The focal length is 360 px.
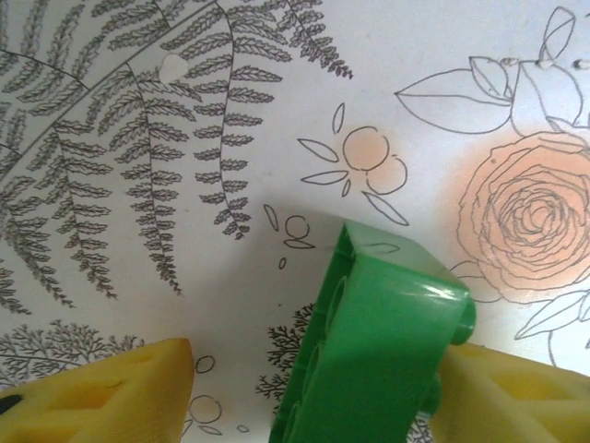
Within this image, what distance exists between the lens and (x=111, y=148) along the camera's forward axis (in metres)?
0.086

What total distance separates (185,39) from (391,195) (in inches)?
2.32

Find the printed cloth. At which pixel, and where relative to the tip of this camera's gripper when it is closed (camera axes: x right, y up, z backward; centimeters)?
(184, 138), offset (-2.8, 5.4, 0.9)

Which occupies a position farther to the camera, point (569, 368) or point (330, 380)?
point (569, 368)

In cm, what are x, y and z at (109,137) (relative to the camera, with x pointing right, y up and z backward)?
(-4.5, 2.0, -8.6)

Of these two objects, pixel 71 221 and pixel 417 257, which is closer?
pixel 417 257

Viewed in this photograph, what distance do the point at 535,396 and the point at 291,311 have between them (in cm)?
5.4

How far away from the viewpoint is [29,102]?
8.5 centimetres

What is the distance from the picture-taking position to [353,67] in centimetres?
7.9

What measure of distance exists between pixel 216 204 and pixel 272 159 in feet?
0.057

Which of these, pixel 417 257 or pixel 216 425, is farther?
pixel 216 425

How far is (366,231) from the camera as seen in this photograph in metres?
0.077

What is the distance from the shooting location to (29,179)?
8.9 centimetres

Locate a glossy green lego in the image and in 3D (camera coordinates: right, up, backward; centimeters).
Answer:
[373,351], at (1.3, -2.1, -5.9)

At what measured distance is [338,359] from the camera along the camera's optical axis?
6.0 cm

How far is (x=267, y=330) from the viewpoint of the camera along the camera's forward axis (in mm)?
92

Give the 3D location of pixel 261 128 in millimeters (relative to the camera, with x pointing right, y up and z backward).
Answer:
(-8, 21, -83)

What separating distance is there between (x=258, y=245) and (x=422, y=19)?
0.062 meters

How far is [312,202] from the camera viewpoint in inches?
3.35
